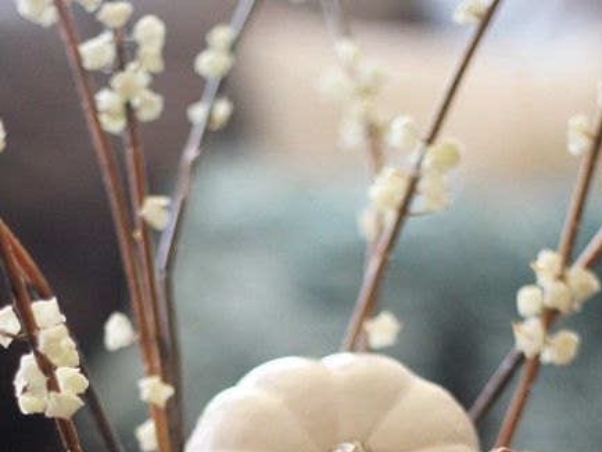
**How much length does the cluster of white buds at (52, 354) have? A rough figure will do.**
around 3 cm

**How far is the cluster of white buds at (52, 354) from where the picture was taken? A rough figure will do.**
Looks like 53 cm.

